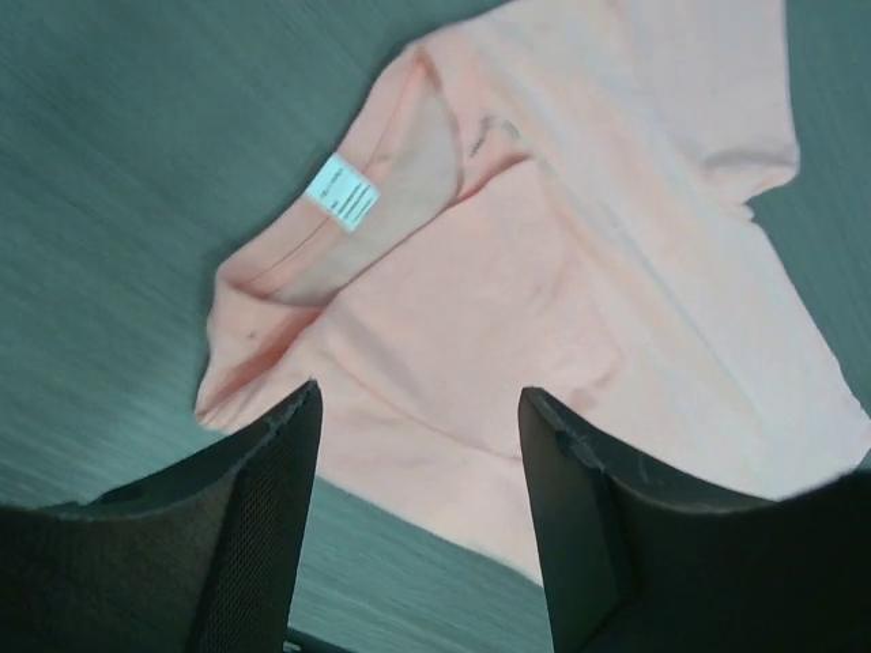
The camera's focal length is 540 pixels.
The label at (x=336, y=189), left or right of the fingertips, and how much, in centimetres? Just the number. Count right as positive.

-4.6

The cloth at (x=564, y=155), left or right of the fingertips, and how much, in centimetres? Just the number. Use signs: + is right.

8.5

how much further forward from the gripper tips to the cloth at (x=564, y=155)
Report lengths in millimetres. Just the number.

216

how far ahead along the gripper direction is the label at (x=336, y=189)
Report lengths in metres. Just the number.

0.145

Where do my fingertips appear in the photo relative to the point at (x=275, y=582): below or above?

above

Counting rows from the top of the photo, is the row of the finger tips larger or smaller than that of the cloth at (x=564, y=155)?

larger

